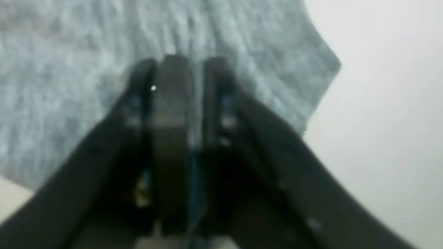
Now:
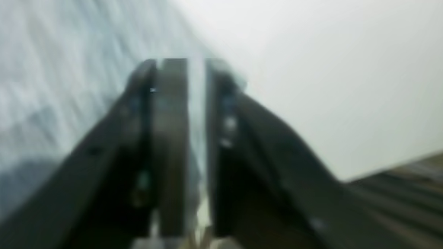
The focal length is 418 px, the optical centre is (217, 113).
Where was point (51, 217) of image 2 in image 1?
on the gripper
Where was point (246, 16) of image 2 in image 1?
out of view
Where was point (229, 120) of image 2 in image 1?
on the gripper
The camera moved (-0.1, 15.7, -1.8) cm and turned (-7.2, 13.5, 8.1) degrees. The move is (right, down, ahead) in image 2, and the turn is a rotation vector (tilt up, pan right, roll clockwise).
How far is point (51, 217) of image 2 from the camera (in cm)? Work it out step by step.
In image 1: it moves with the camera, so can't triangulate
Depth by eye ≈ 6.5 cm
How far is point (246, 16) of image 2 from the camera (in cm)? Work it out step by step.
In image 1: out of view, so can't triangulate
Depth by eye ≈ 18.1 cm
